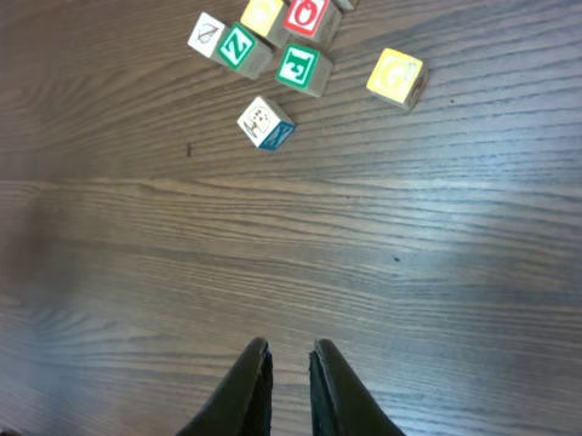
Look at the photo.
From the lens, the spot at pixel <52, 32> is about 478 millimeters away.
The 3D distance between the spot at pixel <52, 32> and the spot at pixel <16, 299> comes to 359 millimeters.
Between the spot at pixel <16, 299> and the spot at pixel <286, 251>, the nearer to the camera turns out to be the spot at pixel <286, 251>.
From where the picture was taken, the spot at pixel <575, 368> is about 252 millimeters away.
Looking through the camera, the spot at pixel <387, 115> is about 298 millimeters away.
From the spot at pixel <115, 210> to the spot at pixel <387, 115> it is 312 millimeters.
